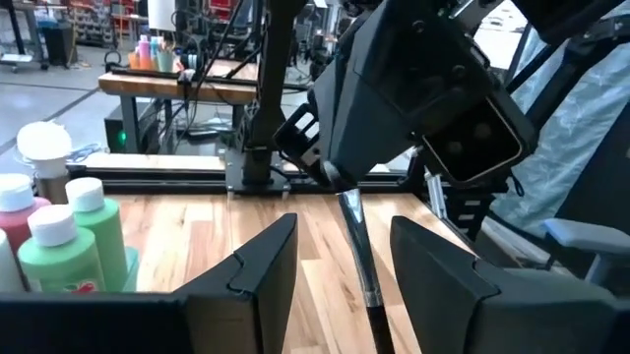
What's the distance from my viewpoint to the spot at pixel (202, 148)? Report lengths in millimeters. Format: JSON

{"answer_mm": 2363}

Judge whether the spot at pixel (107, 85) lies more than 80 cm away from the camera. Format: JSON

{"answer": true}

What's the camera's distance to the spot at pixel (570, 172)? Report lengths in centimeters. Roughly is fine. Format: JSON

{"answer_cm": 188}

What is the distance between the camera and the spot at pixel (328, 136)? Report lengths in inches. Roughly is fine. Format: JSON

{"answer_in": 5}

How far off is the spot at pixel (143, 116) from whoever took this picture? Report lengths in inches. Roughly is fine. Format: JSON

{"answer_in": 64}

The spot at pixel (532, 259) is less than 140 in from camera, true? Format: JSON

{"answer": true}

